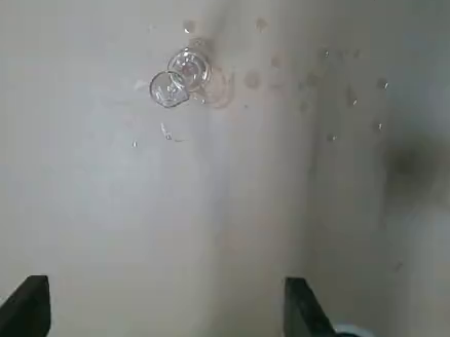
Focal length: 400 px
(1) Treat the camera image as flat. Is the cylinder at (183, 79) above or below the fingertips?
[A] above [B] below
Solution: A
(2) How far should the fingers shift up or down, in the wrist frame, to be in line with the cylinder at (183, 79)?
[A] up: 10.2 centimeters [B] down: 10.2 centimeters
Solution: A
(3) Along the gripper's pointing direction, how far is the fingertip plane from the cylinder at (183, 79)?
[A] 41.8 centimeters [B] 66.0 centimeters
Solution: A
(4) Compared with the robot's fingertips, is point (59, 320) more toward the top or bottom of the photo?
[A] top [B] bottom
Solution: B
